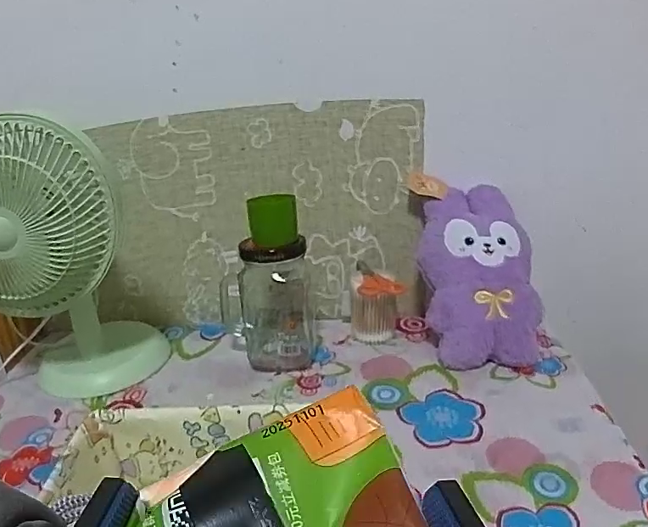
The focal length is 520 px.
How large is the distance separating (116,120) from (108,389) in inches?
13.32

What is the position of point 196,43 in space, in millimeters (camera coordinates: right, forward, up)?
(-149, 591, 276)

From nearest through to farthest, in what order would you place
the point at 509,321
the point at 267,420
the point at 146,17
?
the point at 267,420 < the point at 509,321 < the point at 146,17

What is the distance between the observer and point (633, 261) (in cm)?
66.7

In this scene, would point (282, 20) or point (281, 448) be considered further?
point (282, 20)

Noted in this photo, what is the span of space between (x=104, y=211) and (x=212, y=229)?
216mm

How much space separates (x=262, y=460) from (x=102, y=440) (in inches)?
10.24

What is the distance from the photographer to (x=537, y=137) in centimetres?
62.1

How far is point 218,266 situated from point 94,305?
17.3 cm

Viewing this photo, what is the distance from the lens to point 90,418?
0.32 metres

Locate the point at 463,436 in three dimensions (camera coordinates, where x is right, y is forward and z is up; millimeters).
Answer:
(126, 435, -150)

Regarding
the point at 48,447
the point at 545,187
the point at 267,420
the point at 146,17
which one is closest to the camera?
the point at 267,420

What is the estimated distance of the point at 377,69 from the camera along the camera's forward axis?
23.71 inches

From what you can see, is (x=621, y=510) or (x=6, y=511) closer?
(x=6, y=511)

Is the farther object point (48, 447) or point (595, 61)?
point (595, 61)

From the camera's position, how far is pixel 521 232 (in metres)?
0.59

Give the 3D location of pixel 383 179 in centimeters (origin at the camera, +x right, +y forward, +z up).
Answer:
(7.4, 64.3, 10.5)

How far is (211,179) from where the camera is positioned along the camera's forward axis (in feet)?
2.12

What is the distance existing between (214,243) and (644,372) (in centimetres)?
68.9

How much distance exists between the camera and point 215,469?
105mm

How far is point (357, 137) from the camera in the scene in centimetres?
62.9

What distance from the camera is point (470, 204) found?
613 mm

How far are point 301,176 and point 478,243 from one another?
0.23 meters
